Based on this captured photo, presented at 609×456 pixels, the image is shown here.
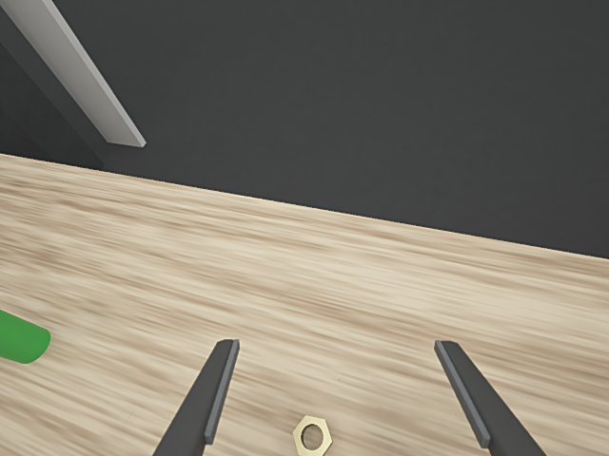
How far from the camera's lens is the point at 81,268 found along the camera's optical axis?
0.947 ft

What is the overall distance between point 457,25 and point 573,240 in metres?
1.525

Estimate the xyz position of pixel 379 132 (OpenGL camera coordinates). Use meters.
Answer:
(0.349, 0.447, -1.600)

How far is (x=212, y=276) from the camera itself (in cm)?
26.7

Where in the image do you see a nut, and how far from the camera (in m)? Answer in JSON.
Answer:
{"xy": [300, 436], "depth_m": 0.189}

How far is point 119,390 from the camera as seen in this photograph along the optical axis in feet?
0.743

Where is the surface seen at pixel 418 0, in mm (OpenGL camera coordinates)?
(755, 1513, -2274)

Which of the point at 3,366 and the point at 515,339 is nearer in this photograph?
the point at 515,339

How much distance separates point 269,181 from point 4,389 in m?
1.316

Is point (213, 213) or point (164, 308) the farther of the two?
point (213, 213)

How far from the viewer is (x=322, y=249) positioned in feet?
0.878

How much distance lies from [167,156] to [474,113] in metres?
1.483

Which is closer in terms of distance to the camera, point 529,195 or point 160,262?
point 160,262

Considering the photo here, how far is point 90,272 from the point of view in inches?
11.23

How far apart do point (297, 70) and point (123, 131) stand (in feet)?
3.299

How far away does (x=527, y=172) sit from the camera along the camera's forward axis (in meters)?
1.355

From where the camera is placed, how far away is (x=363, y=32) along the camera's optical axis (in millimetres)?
2132

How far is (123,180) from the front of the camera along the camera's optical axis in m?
0.344
